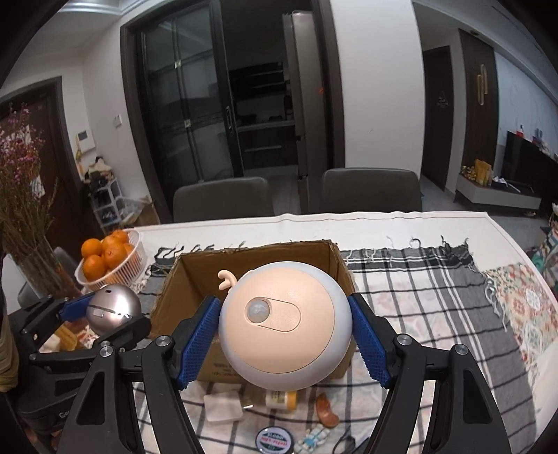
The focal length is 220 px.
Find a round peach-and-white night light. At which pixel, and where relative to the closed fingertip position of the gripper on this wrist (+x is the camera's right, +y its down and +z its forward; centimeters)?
(284, 325), offset (0.0, 0.0, -4.1)

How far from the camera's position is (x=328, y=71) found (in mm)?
1011

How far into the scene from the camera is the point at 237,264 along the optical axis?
1.025ft

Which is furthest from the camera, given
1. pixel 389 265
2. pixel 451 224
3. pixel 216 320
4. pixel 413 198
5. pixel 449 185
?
pixel 449 185

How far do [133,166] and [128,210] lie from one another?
0.371m

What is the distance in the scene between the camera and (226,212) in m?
0.700

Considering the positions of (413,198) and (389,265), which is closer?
(389,265)

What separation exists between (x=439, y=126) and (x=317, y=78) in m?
2.242

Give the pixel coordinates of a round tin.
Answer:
(274,442)

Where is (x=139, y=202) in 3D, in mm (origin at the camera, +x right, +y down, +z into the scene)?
(-1208, -326, 1511)

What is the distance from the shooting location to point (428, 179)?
268.6cm

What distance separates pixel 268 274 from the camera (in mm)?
106

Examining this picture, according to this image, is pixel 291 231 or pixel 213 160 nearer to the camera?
pixel 291 231

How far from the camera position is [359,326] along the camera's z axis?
0.089 metres

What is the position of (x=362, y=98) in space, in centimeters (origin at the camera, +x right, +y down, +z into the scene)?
(49.6, -88.4, 105.8)

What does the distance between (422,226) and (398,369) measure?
0.625 m

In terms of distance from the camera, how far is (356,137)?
3.997ft

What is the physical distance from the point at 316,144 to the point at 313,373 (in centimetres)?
162.9

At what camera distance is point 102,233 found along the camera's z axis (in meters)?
1.492

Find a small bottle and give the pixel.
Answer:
(281,398)
